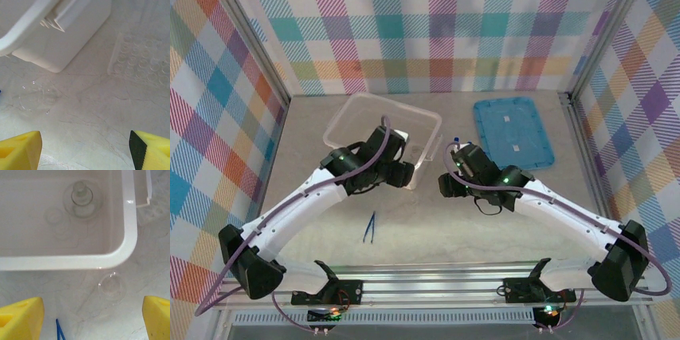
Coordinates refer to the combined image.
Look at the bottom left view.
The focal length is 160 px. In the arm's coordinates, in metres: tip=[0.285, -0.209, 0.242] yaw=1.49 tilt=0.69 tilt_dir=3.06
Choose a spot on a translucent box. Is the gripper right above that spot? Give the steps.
Translucent box: at (129, 225)
Going straight down, the gripper lands at: (92, 289)
Gap right in the image ~ 0.037 m
Gap up in the image ~ 0.067 m
Image right, in the arm's axes = (cos(yaw), sin(yaw)) = (cos(1.49), sin(1.49)) = (0.081, 0.997)
Image up, in the arm's axes = (-sin(yaw), cos(yaw)) = (-0.997, 0.081)
Move = gap right * image right + gap up * image up = 0.037 * (0.081, 0.997) + 0.067 * (-0.997, 0.081) = (-0.064, 0.042) m
Target = tip + move = (0.285, -0.209) + (-0.064, 0.042) = (0.221, -0.167) m
Length of the move = sqrt((-0.064)**2 + 0.042**2) = 0.077 m
Lined up (within 0.02 m)? 0.077 >= 0.02, so no
